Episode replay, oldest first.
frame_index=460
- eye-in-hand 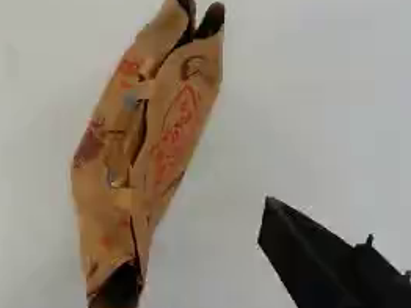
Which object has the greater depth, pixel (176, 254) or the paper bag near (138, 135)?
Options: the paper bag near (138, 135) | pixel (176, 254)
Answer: pixel (176, 254)
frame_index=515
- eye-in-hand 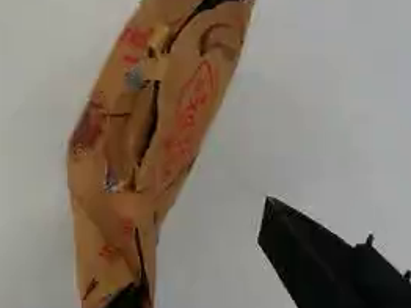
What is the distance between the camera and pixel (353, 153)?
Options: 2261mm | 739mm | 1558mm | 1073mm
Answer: 739mm
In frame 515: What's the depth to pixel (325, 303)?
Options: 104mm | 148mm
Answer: 148mm
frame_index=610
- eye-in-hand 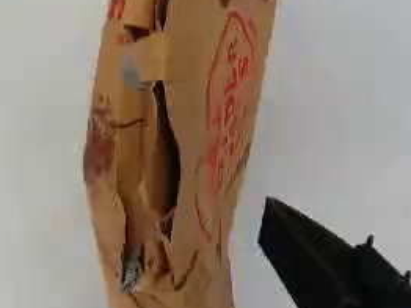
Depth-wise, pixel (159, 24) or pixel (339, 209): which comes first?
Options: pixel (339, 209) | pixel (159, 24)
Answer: pixel (159, 24)
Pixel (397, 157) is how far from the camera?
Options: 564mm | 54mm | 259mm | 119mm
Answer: 564mm
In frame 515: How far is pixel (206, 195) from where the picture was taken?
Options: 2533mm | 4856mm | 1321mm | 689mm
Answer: 689mm
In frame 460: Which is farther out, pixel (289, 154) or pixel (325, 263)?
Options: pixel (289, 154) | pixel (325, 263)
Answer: pixel (289, 154)
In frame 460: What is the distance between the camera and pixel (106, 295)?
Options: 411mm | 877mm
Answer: 411mm
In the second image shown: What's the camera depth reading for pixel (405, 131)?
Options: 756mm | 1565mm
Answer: 756mm
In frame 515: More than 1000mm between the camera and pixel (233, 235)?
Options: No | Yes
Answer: No
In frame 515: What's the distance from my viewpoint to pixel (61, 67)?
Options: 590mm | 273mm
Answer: 590mm
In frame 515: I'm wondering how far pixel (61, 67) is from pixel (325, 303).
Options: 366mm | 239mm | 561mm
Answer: 561mm
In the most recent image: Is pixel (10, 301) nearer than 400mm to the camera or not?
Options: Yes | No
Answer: No
